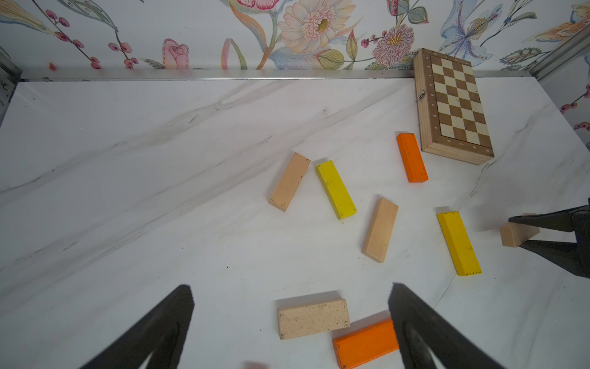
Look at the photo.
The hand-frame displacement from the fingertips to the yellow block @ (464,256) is 0.257 metres to the right, 0.148 metres down and 0.165 metres forward.
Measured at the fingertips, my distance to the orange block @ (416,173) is 0.343 metres.
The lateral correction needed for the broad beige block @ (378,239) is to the right.
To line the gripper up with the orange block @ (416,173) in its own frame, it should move 0.214 metres to the right and 0.064 metres down.
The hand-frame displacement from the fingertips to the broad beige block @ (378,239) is 0.126 metres to the right, 0.121 metres down and 0.171 metres forward.
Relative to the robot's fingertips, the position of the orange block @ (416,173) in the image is higher.
